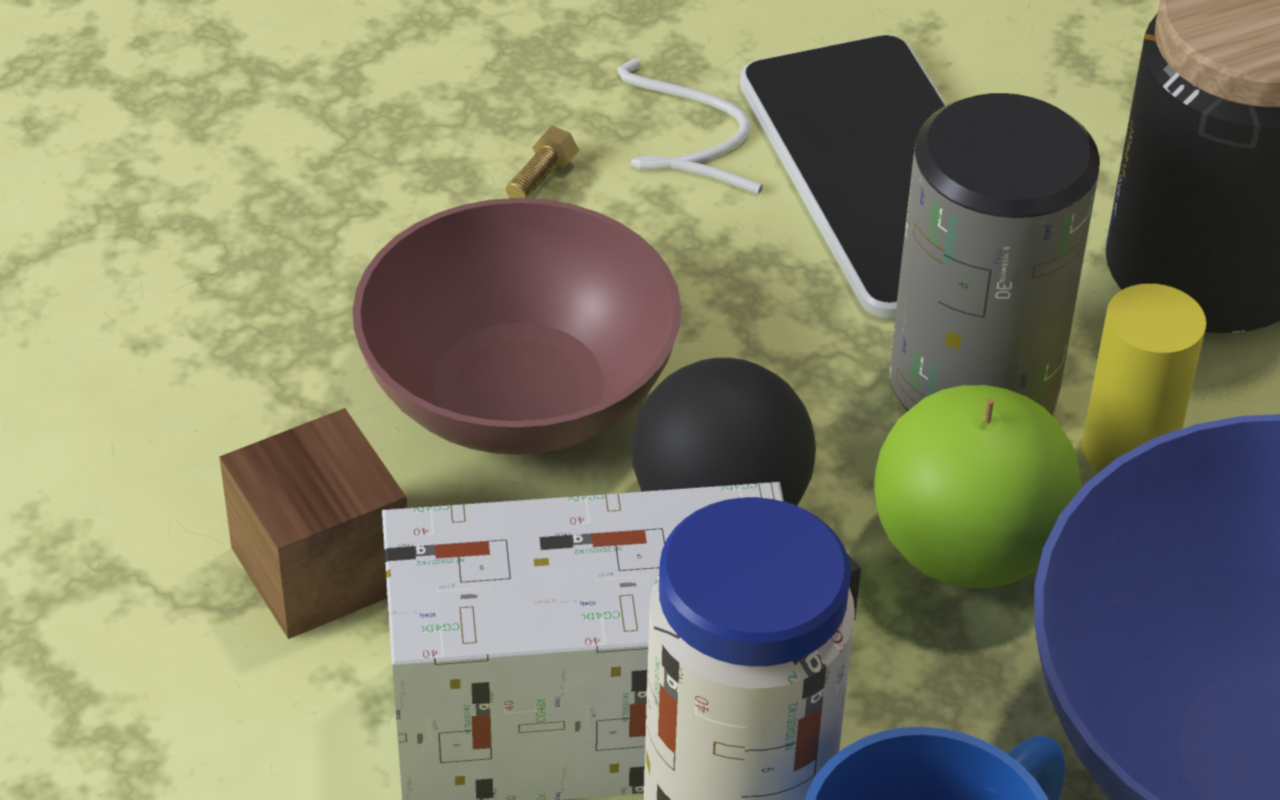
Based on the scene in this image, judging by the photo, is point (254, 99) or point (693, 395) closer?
point (693, 395)

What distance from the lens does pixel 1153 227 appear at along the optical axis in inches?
42.99

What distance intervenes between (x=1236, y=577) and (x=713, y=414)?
0.195 m

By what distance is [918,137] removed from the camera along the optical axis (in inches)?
40.06

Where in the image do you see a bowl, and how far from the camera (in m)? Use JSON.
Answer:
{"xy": [517, 323], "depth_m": 1.110}

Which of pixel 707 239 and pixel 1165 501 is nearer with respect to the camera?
pixel 1165 501

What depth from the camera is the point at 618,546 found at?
3.053 feet

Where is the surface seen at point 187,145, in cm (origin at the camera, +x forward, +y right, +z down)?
(118.8, -18.9, -10.7)

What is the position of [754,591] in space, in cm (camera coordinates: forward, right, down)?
(82.3, 3.3, 5.6)

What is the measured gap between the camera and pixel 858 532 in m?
1.044

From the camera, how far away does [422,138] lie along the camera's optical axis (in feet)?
3.915

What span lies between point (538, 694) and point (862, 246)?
11.81 inches

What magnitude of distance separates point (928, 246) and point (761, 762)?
24.6 cm

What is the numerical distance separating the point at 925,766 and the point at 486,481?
25.7 centimetres

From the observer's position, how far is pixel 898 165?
117.4 centimetres

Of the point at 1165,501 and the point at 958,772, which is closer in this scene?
the point at 958,772

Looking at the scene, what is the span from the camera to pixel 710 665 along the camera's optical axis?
2.709 ft

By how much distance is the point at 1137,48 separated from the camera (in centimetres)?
124.3
